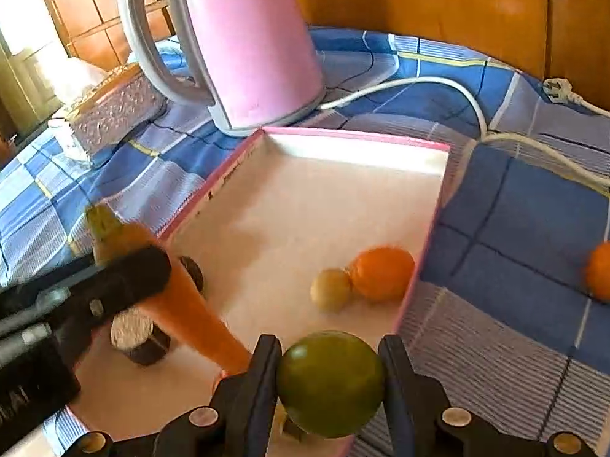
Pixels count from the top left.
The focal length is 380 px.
Cropping in from just one edge, from which edge, bottom or top, would the green round fruit seen at (331, 384) survive longer than the small beige ball-like fruit seen at (331, 289)?
Answer:
Top
If someone wrongly assumed the small beige ball-like fruit seen at (331, 289) and the green round fruit seen at (331, 384) were equally far from the camera, would they overestimate or underestimate how big the green round fruit seen at (331, 384) is compared with the small beige ball-like fruit seen at (331, 289)?
Answer:
Overestimate
If you set aside whichever of the small beige ball-like fruit seen at (331, 289) and the green round fruit seen at (331, 384) is farther from the camera, is the green round fruit seen at (331, 384) what remains?
Answer:
Yes
